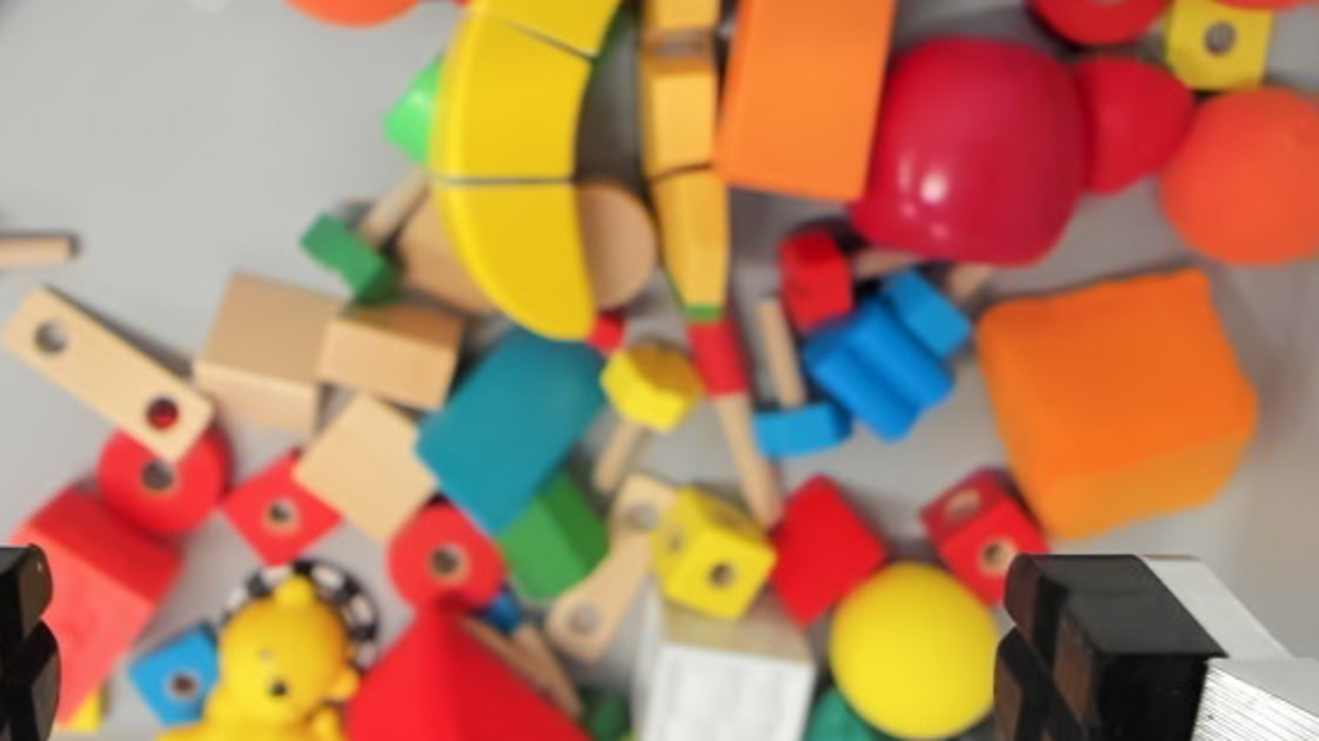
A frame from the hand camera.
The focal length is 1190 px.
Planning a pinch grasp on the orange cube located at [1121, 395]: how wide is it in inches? Probably around 3.4 in.
